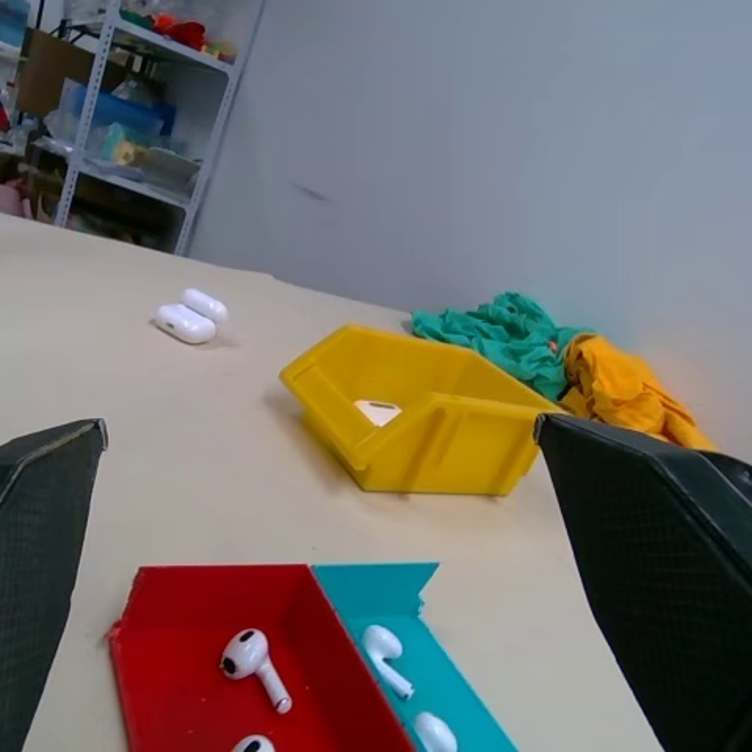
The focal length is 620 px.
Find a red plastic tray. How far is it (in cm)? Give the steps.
Pixel: (184, 611)
Opposite edges: (113, 658), (359, 658)
Apparent size = 359 - 113 = 246 px
Actual size ≈ 9.1 cm
Distance = focal length · actual size / apparent size = 620 · 9.1 / 246 = 22.9 cm
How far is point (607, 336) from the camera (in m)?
0.880
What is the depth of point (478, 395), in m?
0.548
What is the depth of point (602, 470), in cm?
8.3
